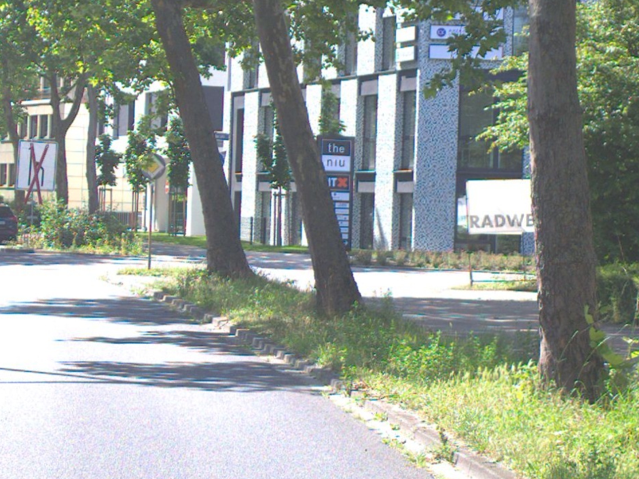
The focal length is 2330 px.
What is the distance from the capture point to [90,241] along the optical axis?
72.5 meters

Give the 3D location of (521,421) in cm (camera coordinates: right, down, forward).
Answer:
(131, 118, 1518)

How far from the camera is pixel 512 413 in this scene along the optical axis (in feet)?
50.4

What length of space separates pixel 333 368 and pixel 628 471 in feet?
34.2

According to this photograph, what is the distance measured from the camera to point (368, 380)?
18915 millimetres

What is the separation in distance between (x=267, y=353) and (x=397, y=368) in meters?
4.83

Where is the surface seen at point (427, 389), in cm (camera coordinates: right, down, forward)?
(86, 118, 1852)

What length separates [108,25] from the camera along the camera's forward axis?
4755 cm

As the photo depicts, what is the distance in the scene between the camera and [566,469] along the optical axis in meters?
13.0

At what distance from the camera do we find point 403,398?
60.0 feet

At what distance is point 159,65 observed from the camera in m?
42.9

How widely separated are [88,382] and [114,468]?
630cm

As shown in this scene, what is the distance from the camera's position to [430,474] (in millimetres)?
13973

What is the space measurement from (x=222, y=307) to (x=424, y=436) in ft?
63.2

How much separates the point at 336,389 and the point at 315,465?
566 cm

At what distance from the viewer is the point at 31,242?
246 feet

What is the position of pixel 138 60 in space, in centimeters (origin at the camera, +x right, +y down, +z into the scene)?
(-331, -327, 4252)

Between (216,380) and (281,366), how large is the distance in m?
2.17
